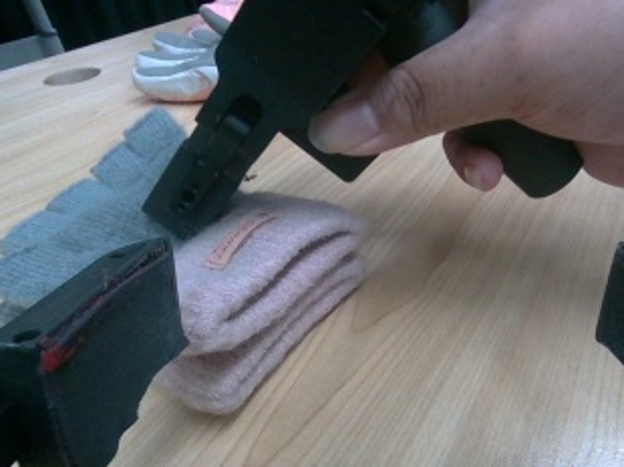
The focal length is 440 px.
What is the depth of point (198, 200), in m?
0.151
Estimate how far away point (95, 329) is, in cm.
6.5
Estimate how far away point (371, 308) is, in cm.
17.1
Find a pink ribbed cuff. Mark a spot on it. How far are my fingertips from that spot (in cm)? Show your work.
Where the fingertips would meet: at (385, 271), depth ≈ 11.4 cm
Pink ribbed cuff: at (264, 276), depth ≈ 13.6 cm
Forward = object depth - fingertip depth = 13.6 - 11.4 = 2.2 cm
Right of the fingertips ≈ -3.6 cm
Down from the fingertips ≈ 0.3 cm
Straight-line distance = √(forward² + right² + down²) = √(2.2² + (-3.6)² + 0.3²) = 4.2 cm
